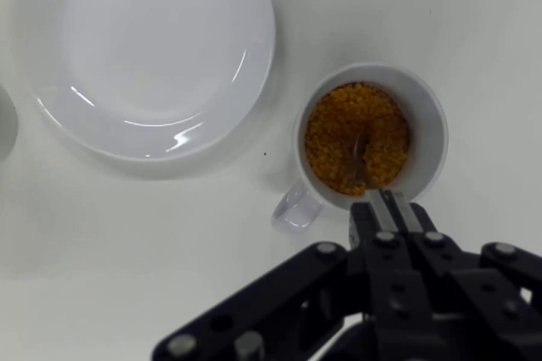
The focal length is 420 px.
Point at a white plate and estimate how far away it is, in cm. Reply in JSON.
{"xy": [143, 42], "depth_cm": 31.6}
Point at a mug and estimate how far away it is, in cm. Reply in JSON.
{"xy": [413, 184], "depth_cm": 25.5}
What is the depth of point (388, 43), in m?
0.33
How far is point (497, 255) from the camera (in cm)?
11.8
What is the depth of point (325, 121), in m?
0.27
